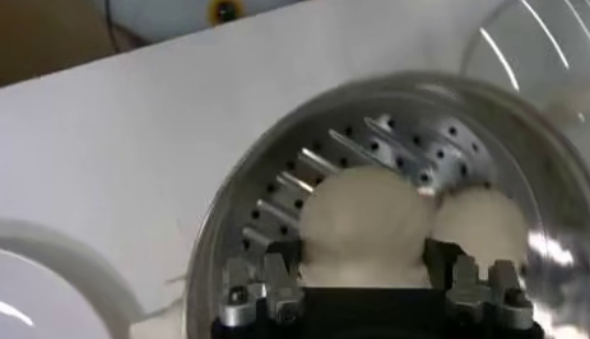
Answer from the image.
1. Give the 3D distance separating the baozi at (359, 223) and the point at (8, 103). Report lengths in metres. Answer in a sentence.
The straight-line distance between the baozi at (359, 223) and the point at (8, 103) is 0.40 metres.
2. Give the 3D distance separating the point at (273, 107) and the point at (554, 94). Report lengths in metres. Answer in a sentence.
The straight-line distance between the point at (273, 107) and the point at (554, 94) is 0.35 metres.
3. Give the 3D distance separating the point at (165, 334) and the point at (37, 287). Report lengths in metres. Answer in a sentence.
The straight-line distance between the point at (165, 334) and the point at (37, 287) is 0.23 metres.
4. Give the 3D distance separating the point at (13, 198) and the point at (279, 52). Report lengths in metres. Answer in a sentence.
The straight-line distance between the point at (13, 198) and the point at (279, 52) is 0.30 metres.
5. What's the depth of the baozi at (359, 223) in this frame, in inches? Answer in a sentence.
Measured from the camera, the baozi at (359, 223) is 9 inches away.
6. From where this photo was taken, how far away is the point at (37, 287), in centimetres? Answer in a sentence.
The camera sees the point at (37, 287) at a depth of 44 centimetres.
